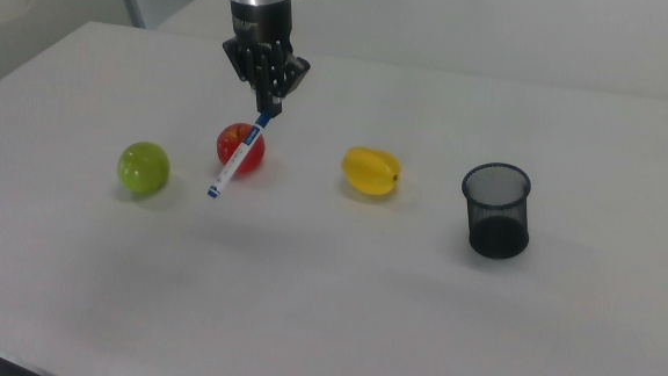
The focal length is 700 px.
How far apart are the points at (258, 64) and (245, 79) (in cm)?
4.1
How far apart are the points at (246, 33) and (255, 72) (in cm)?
7.9
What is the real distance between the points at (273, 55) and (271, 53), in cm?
0.2
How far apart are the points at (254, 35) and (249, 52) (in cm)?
4.8
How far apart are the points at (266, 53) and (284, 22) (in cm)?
5.1
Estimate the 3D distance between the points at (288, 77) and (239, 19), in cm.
9.6
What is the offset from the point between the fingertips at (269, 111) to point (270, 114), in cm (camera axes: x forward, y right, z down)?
-1.6, 0.4, 0.3
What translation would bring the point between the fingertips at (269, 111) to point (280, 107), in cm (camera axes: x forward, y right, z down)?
-1.5, 1.6, -0.7
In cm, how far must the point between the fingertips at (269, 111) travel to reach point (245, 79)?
5.8
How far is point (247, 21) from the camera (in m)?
0.859
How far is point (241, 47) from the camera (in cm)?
92.8
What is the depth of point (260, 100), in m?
0.961
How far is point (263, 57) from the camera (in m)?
0.898
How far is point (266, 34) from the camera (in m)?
0.868
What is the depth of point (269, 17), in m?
0.858
